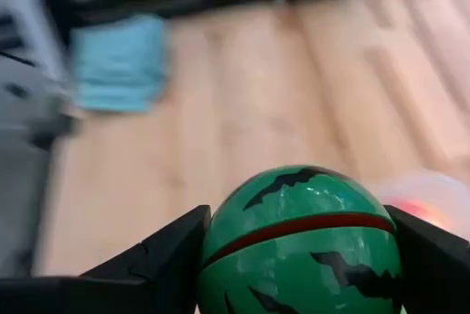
(1) Determine whether the folded teal cloth at column 120, row 64 is narrower than 0.2 m. Return JSON.
Solution: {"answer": true}
(2) Which lies at the greater depth: the dark green striped ball at column 302, row 247 or the folded teal cloth at column 120, row 64? Return JSON.
Solution: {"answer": "folded teal cloth"}
